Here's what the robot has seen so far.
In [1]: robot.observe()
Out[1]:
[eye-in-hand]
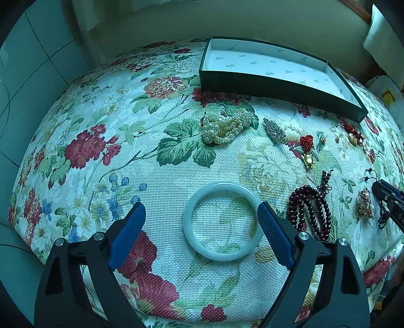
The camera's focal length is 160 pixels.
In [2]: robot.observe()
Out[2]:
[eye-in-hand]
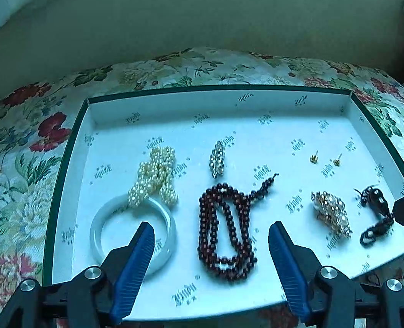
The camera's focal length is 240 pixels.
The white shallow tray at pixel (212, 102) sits 25.4 cm from the camera.
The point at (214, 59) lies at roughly 35.4 cm from the camera.
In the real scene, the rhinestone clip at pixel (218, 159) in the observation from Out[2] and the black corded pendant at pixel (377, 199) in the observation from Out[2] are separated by 16.3 cm, point to point.
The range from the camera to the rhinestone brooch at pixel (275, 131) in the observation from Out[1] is 16.1 cm.
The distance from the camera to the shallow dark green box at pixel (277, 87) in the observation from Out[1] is 18.2 cm.
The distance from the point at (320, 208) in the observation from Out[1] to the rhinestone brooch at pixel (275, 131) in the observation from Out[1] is 9.9 cm.
